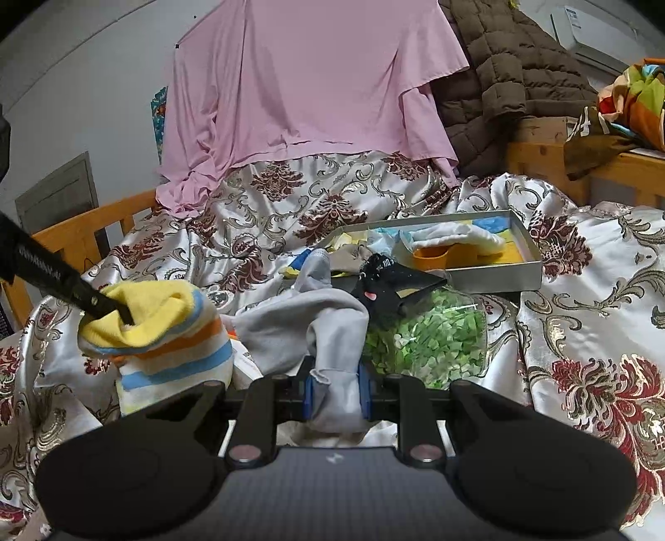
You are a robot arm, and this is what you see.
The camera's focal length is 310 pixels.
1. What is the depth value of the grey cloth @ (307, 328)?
144 mm
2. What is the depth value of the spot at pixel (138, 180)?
1215 mm
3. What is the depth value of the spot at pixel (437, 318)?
243 mm
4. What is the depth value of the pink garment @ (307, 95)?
1002 mm
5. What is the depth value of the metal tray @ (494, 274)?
320 mm
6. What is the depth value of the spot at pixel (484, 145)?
723 mm
